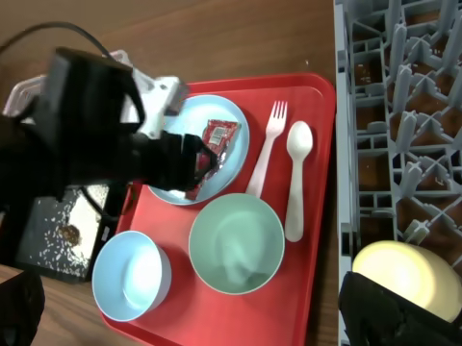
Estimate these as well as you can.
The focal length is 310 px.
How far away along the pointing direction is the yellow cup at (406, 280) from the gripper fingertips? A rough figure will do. Roughly 0.11 meters
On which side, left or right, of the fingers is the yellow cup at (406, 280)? Right
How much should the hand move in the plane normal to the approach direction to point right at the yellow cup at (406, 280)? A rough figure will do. Right by 0.16 meters, down by 0.10 meters
